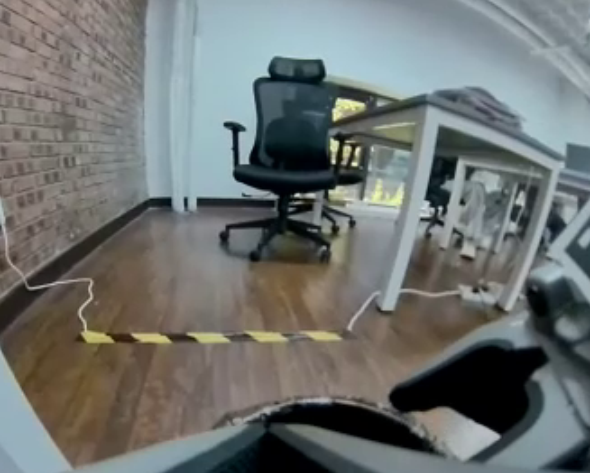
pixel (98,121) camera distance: 50.5 inches
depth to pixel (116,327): 25.9 inches
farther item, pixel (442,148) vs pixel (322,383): pixel (442,148)
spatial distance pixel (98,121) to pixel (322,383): 66.6 inches
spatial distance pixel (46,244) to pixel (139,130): 61.3 inches
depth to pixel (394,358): 28.1 inches
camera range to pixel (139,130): 80.4 inches
